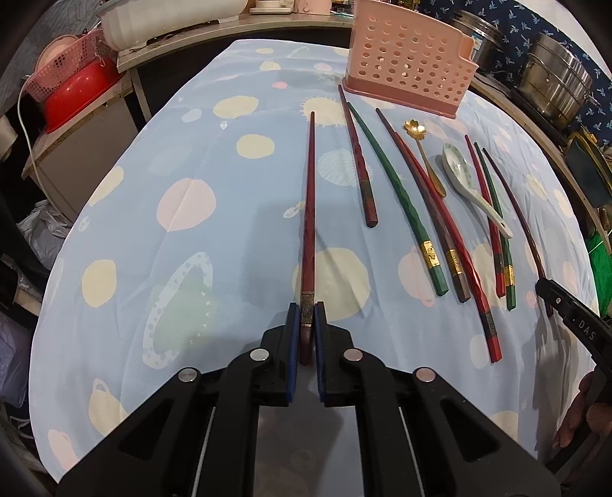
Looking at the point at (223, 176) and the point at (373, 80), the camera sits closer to the point at (223, 176).
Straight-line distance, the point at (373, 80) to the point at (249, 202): 25.3 centimetres.
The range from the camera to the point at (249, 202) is 16.2 centimetres.
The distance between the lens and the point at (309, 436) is 9.3 centimetres.
